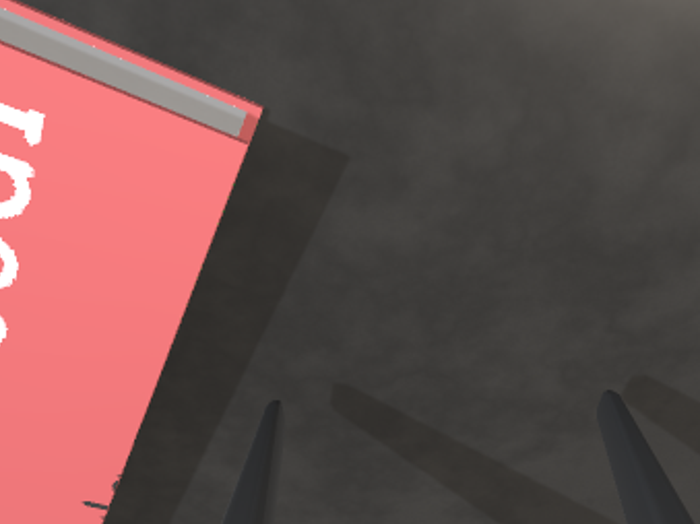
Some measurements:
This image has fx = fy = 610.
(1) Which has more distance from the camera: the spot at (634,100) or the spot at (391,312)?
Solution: The spot at (391,312)
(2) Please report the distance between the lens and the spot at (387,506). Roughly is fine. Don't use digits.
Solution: One hundred sixty-one millimetres
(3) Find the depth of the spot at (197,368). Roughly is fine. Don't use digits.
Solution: One hundred thirty-two millimetres
